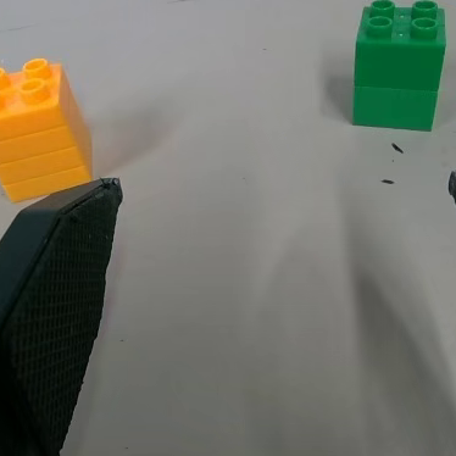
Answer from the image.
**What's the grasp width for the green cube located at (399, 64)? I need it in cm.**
3.0

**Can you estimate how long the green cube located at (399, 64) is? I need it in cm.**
4.5

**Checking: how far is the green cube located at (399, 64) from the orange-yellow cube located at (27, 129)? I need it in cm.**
12.8

